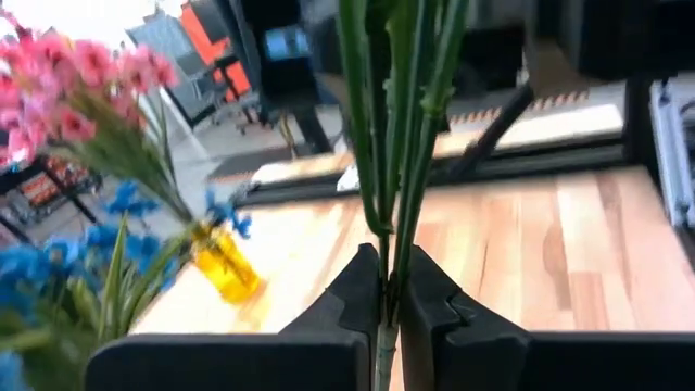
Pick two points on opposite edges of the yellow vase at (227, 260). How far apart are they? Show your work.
Real size ≈ 5.7 cm
Edges: (206, 274), (240, 252)
Size in the image = sqrt((240 - 206)^2 + (274 - 252)^2) = 40 px
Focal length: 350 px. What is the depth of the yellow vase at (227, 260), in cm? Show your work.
Depth = focal length * real size / size in the image = 350 * 5.7 / 40 = 49.9 cm
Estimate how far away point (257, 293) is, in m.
0.519
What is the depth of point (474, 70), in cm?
14.6
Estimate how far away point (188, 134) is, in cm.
553.5
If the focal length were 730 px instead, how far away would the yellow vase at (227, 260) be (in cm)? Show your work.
Depth = focal length * real size / size in the image = 730 * 5.7 / 40 = 104.0 cm
